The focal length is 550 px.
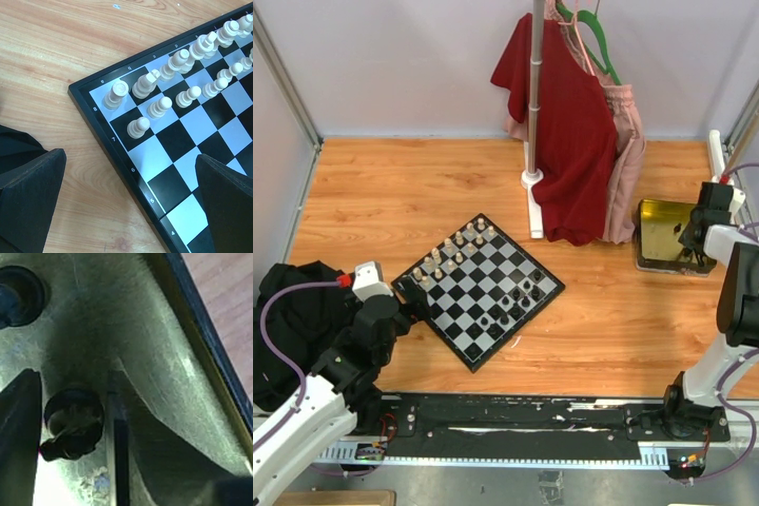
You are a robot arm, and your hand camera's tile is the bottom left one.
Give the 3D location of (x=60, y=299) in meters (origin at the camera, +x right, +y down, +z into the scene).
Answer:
(-0.019, -0.023, 0.156)

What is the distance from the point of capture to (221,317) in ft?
0.530

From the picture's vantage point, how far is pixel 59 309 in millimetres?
157

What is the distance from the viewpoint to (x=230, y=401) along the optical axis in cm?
16.4

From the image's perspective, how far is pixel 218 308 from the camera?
0.161 m

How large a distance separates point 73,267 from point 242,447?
73mm

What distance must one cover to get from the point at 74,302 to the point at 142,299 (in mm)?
19

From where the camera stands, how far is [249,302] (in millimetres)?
161

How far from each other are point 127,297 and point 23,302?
33mm

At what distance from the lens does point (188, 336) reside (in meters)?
0.159

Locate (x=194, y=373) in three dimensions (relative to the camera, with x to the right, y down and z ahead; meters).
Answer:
(0.020, -0.002, 0.162)

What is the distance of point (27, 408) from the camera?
115mm

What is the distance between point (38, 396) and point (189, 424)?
0.173 ft

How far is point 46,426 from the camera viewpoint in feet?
0.510

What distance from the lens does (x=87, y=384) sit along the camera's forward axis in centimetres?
16.3

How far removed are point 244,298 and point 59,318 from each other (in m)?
0.054

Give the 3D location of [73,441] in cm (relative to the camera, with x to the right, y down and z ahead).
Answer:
(-1.4, 1.6, 15.0)
